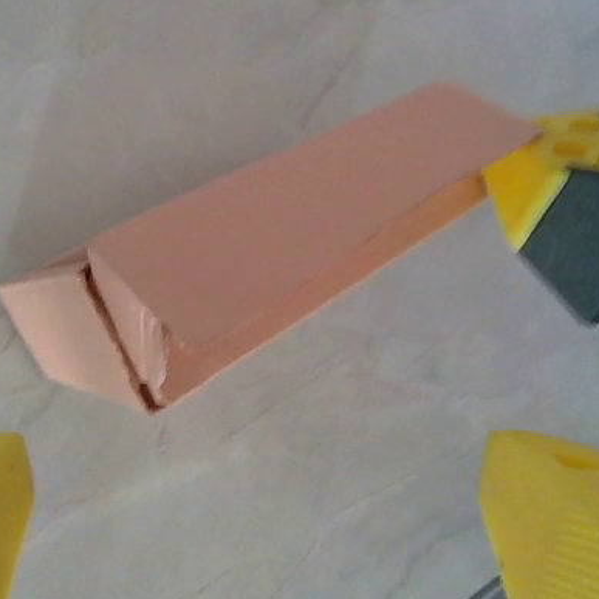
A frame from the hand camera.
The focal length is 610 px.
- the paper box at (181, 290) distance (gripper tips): 5.2 centimeters.
